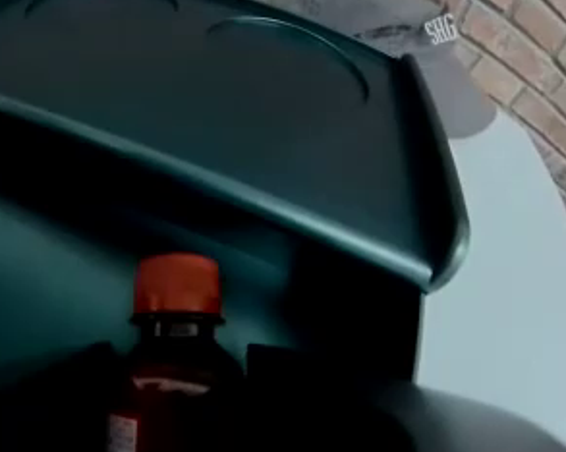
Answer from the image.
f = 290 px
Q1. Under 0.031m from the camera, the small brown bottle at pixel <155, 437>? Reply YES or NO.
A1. NO

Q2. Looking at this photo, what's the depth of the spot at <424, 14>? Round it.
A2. About 25cm

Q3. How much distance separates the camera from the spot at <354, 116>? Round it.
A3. About 13cm

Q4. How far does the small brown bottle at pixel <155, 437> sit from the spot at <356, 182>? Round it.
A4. About 10cm

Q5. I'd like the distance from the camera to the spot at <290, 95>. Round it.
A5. About 12cm

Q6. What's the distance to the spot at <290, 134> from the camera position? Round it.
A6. About 11cm

